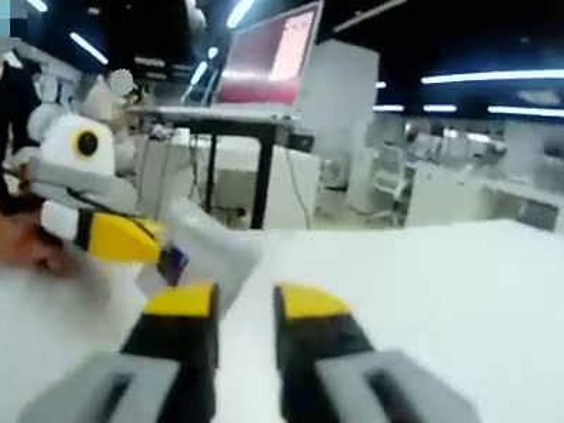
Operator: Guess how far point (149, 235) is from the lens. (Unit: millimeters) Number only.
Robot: 175
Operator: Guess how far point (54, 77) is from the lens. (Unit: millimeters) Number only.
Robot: 3903
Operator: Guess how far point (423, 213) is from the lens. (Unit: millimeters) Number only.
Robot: 2692
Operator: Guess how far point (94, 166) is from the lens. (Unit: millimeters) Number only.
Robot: 229
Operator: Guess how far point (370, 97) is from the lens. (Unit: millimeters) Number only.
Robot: 4473
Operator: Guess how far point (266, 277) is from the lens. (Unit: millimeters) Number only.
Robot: 329
